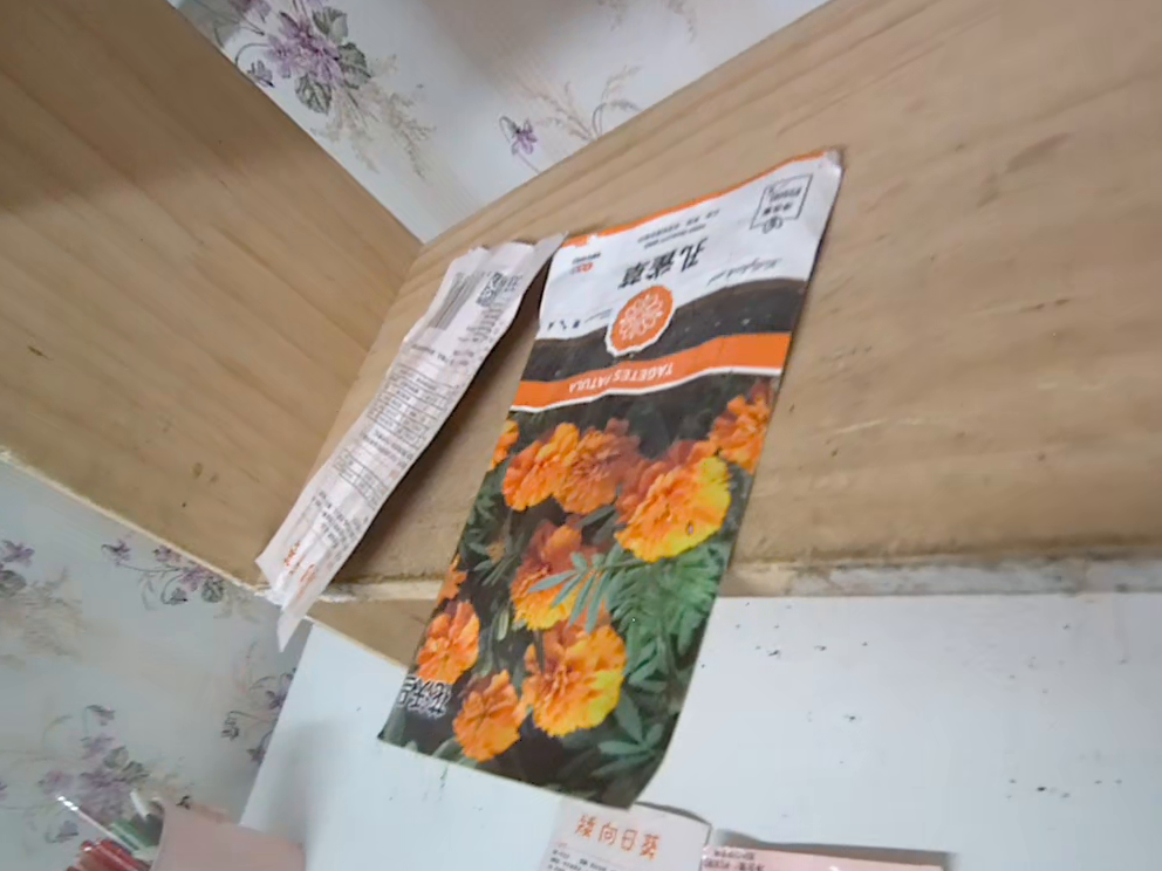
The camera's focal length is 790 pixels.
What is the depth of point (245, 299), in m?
0.371
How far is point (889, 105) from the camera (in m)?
0.212
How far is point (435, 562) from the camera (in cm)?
26.5
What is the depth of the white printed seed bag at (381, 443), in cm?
31.6
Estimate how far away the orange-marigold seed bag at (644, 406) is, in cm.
21.7
